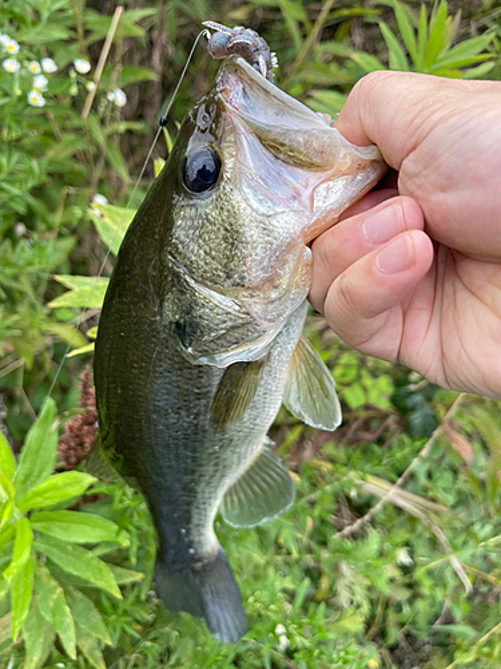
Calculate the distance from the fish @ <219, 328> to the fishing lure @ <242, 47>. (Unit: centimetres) Around 8.9 centimetres.
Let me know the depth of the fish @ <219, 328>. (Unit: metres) Around 0.199 metres.
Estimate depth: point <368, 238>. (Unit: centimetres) Around 18.6 centimetres.
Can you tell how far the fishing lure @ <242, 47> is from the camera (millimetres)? Around 189 millimetres.
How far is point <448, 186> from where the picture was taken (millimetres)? Around 179 millimetres.
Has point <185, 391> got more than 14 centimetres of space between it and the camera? Yes.
